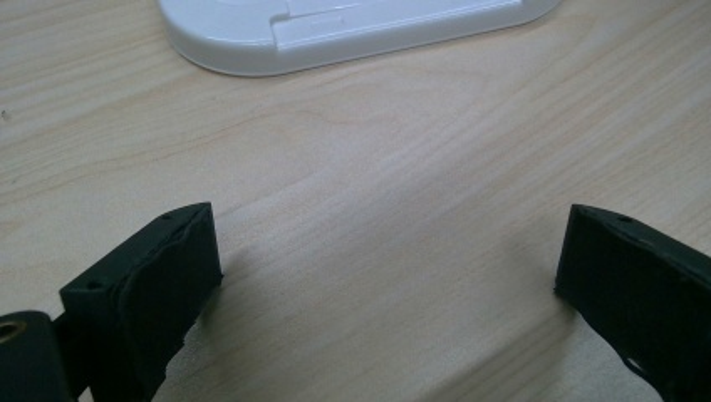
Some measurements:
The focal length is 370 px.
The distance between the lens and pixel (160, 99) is 12.8 cm.
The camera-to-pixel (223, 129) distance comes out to 12.2 cm.
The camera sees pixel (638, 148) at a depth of 11.8 cm.
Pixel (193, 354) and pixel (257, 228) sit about 3.6 cm from each other.
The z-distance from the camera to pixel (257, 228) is 10.6 cm.
